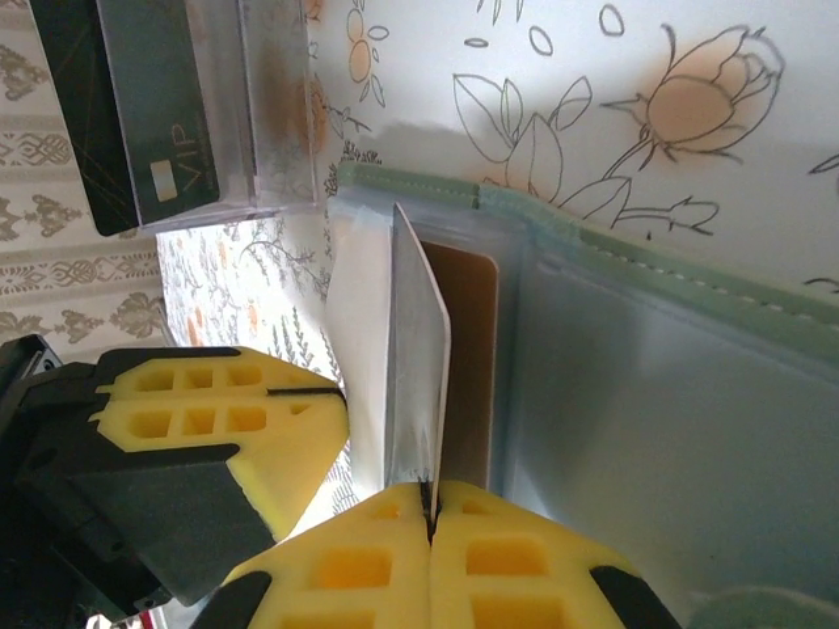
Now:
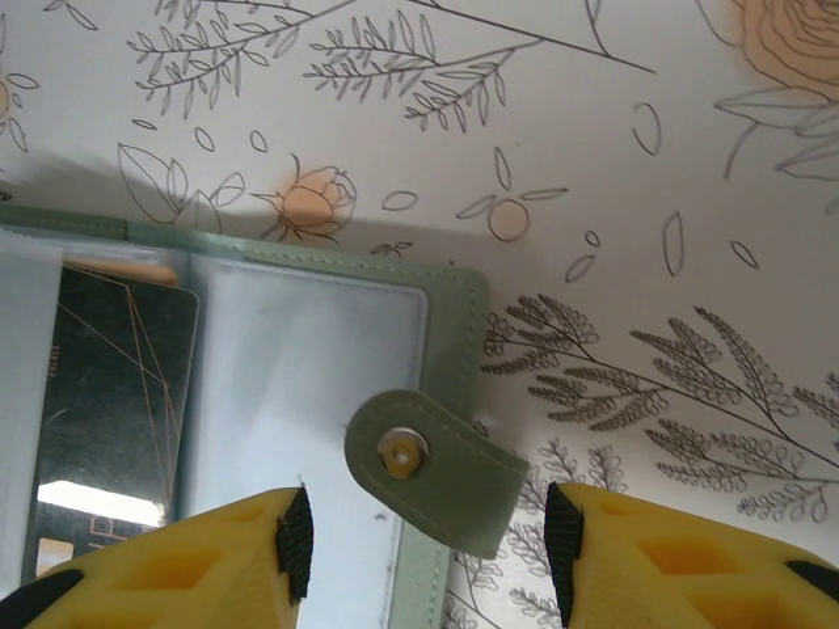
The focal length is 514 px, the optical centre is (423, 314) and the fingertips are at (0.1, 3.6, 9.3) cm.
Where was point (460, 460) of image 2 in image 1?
out of view
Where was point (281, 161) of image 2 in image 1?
[645, 43]
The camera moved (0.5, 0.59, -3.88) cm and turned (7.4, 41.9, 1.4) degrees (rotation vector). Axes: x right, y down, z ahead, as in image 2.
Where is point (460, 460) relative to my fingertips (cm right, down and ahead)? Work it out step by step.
Match in image 1: out of view, so can't triangulate
Estimated depth ≈ 10.4 cm
Right of the camera = (x - centre x) · depth / focal length = (460 - 423) · 10.4 / 514 = 0.7 cm
Down from the camera = (y - centre y) · depth / focal length = (460 - 314) · 10.4 / 514 = 3.0 cm
Offset = (right, down, depth) - fingertips = (0.7, 3.0, 10.4) - (0.1, 3.6, 9.3) = (0.6, -0.6, 1.1) cm
Between the fingers? maybe
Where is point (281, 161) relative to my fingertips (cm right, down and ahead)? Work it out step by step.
Match in image 1: (645, 43)
Lens distortion: small, but there's too little parallax to triangulate reliably
Estimated depth ≈ 12.6 cm
Right of the camera = (x - centre x) · depth / focal length = (281 - 423) · 12.6 / 514 = -3.5 cm
Down from the camera = (y - centre y) · depth / focal length = (161 - 314) · 12.6 / 514 = -3.8 cm
Offset = (right, down, depth) - fingertips = (-3.5, -3.8, 12.6) - (0.1, 3.6, 9.3) = (-3.6, -7.4, 3.3) cm
Between the fingers? no
